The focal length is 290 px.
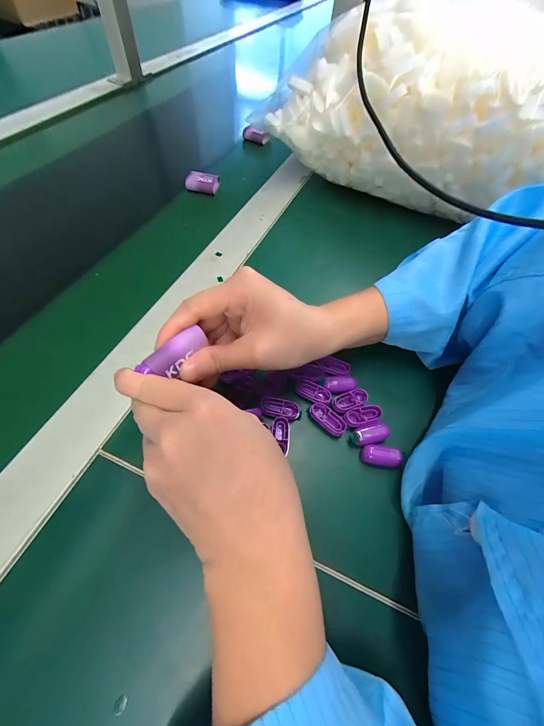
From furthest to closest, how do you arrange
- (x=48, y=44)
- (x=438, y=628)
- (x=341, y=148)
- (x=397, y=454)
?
(x=48, y=44)
(x=341, y=148)
(x=397, y=454)
(x=438, y=628)

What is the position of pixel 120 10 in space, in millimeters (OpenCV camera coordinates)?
(-275, -640, 532)

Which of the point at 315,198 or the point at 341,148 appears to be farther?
the point at 315,198

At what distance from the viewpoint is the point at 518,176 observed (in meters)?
0.317

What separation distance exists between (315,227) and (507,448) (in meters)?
0.351

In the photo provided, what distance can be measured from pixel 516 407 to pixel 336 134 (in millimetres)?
365

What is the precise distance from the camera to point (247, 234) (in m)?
0.385

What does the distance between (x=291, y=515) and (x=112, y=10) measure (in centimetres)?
87.1

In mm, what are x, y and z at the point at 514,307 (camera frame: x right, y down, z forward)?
(173, -40, 209)

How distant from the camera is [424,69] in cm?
29.8

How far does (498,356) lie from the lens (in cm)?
22.6

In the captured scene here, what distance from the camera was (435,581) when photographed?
175mm

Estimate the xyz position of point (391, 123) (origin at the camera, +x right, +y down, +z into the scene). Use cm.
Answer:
(13.5, -27.0, 33.0)

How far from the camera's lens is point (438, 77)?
298mm

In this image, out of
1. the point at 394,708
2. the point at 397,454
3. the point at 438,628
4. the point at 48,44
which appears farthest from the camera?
the point at 48,44

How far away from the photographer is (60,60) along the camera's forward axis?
889 millimetres

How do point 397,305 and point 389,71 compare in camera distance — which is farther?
point 389,71

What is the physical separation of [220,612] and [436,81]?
18.83 inches

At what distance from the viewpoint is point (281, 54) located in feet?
3.835

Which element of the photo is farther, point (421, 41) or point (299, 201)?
point (299, 201)

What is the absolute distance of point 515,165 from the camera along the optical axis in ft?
1.029

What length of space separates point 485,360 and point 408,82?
305mm

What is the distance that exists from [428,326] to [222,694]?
25.7 centimetres
